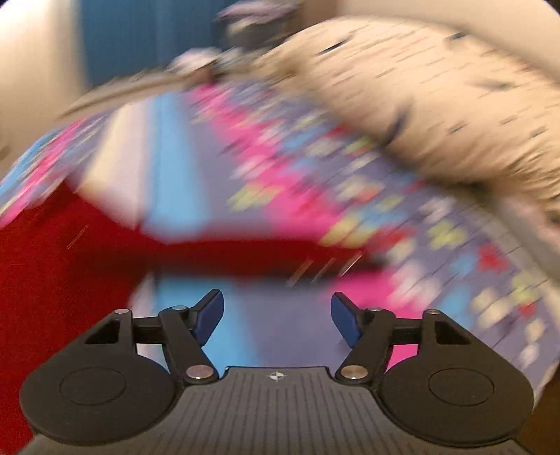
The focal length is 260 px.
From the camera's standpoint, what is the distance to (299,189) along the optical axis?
0.533 meters

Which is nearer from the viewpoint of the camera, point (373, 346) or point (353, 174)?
point (373, 346)

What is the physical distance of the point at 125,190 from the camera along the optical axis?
1.721 ft

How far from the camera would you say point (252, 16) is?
145.4 cm

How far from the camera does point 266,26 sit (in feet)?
5.062

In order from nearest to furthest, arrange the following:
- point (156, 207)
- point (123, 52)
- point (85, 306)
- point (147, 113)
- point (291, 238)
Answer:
point (85, 306)
point (291, 238)
point (156, 207)
point (147, 113)
point (123, 52)

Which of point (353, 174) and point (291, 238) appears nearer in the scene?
point (291, 238)

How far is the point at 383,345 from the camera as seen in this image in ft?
0.223

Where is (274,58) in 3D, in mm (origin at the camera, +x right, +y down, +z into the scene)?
(-13, -896, 1119)

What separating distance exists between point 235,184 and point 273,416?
525mm

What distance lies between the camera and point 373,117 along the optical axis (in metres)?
0.588

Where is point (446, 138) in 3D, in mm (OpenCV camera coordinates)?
(351, -199, 435)

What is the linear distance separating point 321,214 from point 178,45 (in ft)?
7.726

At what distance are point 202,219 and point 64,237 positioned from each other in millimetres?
267

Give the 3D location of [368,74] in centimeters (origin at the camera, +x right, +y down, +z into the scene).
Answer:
(25.4, -44.7, 60.1)

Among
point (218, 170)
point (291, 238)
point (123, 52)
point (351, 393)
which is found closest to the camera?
point (351, 393)

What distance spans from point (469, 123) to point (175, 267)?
0.605 m

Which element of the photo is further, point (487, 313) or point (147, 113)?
point (147, 113)

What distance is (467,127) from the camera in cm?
39.6

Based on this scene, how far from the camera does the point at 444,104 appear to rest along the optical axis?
0.424 metres

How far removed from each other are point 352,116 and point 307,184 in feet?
1.032

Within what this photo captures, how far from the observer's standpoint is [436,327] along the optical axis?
2.98 inches

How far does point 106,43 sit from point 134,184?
7.273ft
